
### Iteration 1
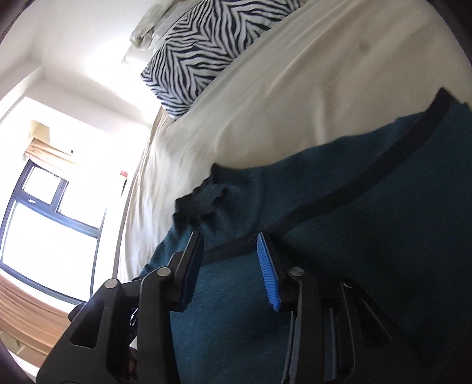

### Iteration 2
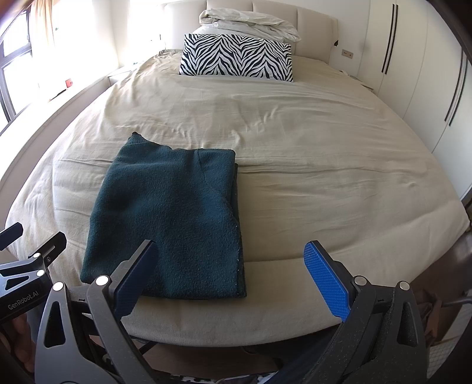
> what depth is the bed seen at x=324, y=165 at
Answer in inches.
14.4 in
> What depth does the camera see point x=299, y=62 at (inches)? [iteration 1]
6.7 in
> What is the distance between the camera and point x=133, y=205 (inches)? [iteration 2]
9.1 in
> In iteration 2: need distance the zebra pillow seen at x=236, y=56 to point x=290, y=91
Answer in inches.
14.2 in
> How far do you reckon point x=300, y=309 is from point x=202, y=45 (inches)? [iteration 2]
42.7 in
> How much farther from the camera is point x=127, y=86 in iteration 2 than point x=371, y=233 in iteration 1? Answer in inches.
24.4 in
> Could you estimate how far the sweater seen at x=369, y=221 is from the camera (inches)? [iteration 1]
3.0 in
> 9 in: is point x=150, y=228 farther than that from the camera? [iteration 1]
yes
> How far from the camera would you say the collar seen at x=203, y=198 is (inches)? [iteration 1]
8.1 in
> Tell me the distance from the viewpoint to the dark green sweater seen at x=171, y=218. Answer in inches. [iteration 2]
9.0 in
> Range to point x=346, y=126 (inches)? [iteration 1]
4.1 in
